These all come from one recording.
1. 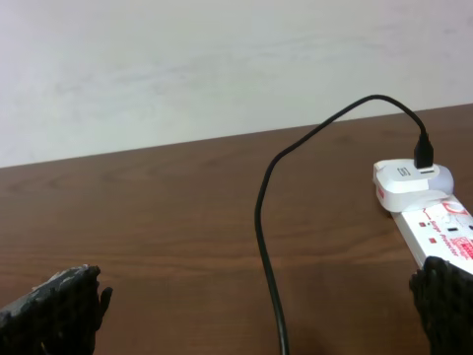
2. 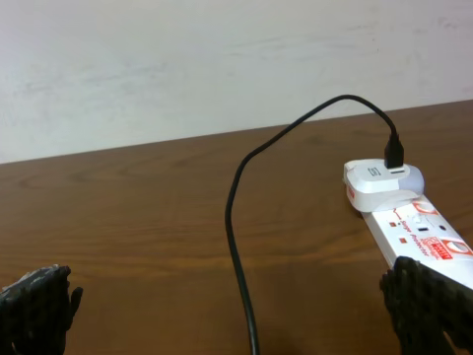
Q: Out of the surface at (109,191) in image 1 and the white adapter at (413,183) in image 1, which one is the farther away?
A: The surface at (109,191) in image 1
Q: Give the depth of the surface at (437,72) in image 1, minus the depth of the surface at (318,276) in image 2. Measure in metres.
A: 0.238m
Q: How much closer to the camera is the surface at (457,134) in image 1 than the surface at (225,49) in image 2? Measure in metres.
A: 0.092m
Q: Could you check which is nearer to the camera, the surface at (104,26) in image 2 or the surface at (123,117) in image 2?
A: The surface at (104,26) in image 2
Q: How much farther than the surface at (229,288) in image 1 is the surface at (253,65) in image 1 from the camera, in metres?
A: 0.256m
